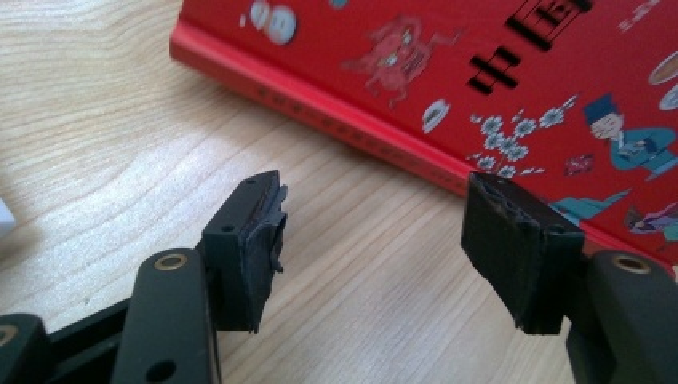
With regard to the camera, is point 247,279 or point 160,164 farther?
point 160,164

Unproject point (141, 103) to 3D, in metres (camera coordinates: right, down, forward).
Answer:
(-0.068, -0.030, 0.118)

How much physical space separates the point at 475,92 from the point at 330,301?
0.284ft

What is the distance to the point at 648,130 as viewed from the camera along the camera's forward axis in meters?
0.113

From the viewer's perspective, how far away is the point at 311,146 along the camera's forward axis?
139 mm

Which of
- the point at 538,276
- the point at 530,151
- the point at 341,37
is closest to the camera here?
the point at 538,276

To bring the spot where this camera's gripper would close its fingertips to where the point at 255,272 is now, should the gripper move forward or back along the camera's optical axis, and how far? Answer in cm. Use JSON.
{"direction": "back", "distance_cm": 3.8}

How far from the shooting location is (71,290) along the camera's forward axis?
9.5 centimetres

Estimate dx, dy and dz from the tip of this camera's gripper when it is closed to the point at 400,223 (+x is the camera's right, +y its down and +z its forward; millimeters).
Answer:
(16, 11, 33)

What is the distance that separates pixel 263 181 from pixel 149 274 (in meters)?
0.038

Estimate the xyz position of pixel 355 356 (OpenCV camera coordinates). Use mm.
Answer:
(6, 57, 120)

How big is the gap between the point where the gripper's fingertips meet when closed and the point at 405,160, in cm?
2.7

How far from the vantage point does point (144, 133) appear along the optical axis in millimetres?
116

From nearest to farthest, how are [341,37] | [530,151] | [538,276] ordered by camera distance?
[538,276] → [341,37] → [530,151]

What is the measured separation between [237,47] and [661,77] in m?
0.127

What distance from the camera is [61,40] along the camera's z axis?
0.114m

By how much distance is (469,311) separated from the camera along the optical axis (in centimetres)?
14.4

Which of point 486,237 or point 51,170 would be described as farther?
point 51,170

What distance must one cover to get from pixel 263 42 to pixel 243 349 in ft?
0.314

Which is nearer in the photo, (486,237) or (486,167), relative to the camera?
(486,237)

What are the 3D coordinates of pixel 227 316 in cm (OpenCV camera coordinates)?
(-2.3, 2.5, 7.0)

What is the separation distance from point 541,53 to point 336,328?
11.2 centimetres

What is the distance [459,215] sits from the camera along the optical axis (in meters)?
0.158

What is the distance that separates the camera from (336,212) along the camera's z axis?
0.135 m

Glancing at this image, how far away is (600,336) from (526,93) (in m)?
0.087

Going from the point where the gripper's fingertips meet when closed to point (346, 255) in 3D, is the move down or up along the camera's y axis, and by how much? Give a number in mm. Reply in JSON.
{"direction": "down", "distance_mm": 22}

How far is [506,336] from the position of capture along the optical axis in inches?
5.81
